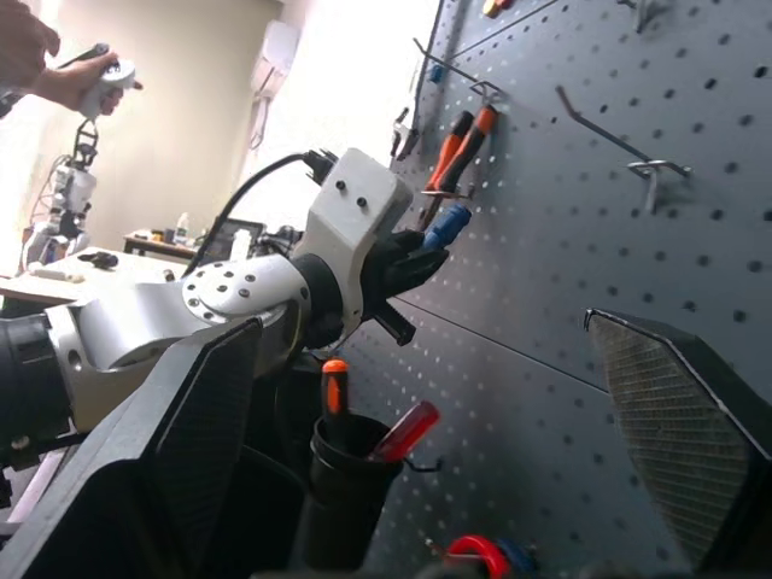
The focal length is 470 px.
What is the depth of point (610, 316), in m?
0.10
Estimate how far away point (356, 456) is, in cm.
39.4
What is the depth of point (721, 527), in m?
0.07
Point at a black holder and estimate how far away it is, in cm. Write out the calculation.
Pixel: (350, 485)
Endpoints: (309, 488), (383, 499)
Size in the image = sqrt((383 - 309)**2 + (499 - 488)**2) = 75 px
Physical size ~ 6.2 cm
Depth = focal length * physical size / size in the image = 470 * 6.2 / 75 = 38.9 cm
